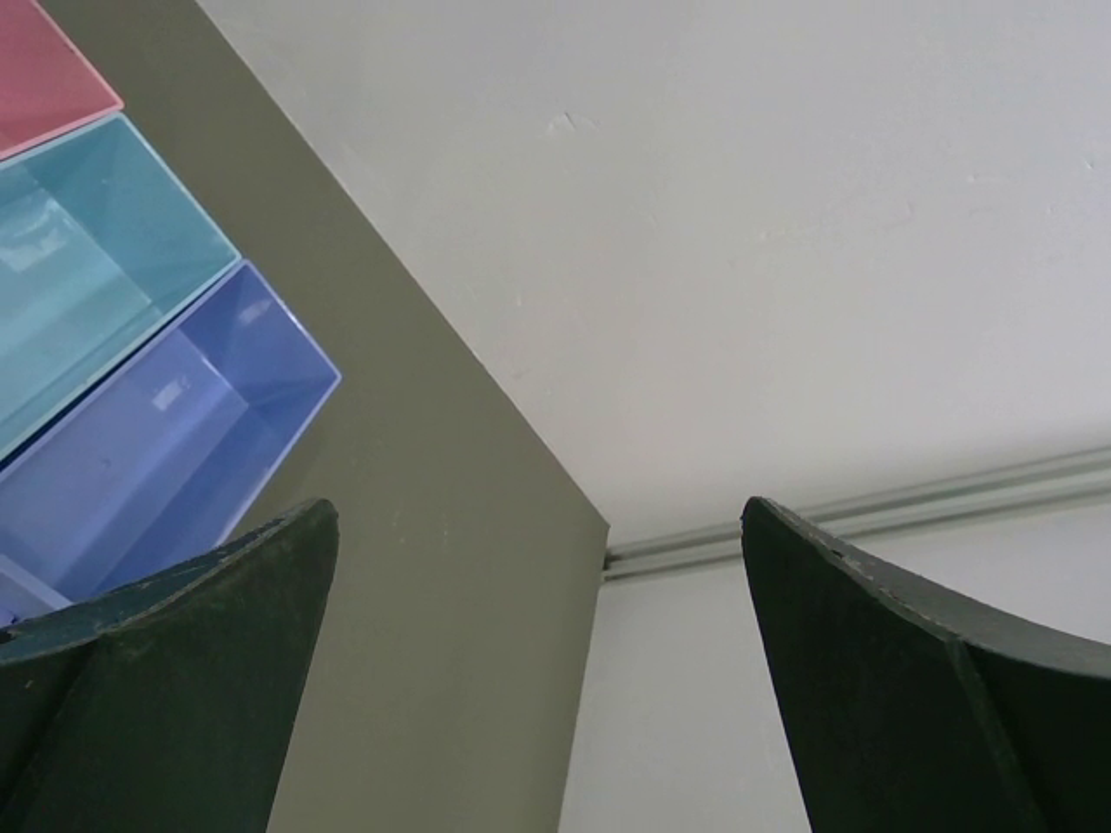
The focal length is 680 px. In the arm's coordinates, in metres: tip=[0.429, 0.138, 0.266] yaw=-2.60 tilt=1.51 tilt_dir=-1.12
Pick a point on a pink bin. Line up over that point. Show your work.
Pink bin: at (52, 91)
Spot straight below the gripper: (15, 668)
Gap right in the picture ≈ -0.094 m, ignoring height (the point only appears right of the landing spot because of the viewpoint)
Gap up in the picture ≈ 0.206 m
Picture right, in the arm's axes = (cos(yaw), sin(yaw)) = (cos(-2.60), sin(-2.60)) = (-0.857, -0.516)
Picture up, in the arm's axes = (-sin(yaw), cos(yaw)) = (0.516, -0.857)
Move = gap right × picture right + gap up × picture up = -0.094 × (-0.857, -0.516) + 0.206 × (0.516, -0.857) = (0.187, -0.128) m
Target = tip + move = (0.429, 0.138) + (0.187, -0.128) = (0.616, 0.010) m
Length of the move = √(0.187² + (-0.128)²) = 0.227 m
Lined up before the move (within 0.02 m)? 0.227 ≥ 0.02, so no
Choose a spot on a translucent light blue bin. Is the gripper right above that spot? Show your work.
Translucent light blue bin: at (148, 472)
Spot straight below the gripper: (15, 668)
Gap right in the picture ≈ 0.018 m
Gap up in the picture ≈ 0.094 m
Picture right, in the arm's axes = (cos(yaw), sin(yaw)) = (cos(-2.60), sin(-2.60)) = (-0.857, -0.516)
Picture up, in the arm's axes = (-sin(yaw), cos(yaw)) = (0.516, -0.857)
Move = gap right × picture right + gap up × picture up = 0.018 × (-0.857, -0.516) + 0.094 × (0.516, -0.857) = (0.033, -0.090) m
Target = tip + move = (0.429, 0.138) + (0.033, -0.090) = (0.462, 0.048) m
Length of the move = √(0.033² + (-0.090)²) = 0.096 m
Lined up (within 0.02 m)? 0.096 ≥ 0.02, so no
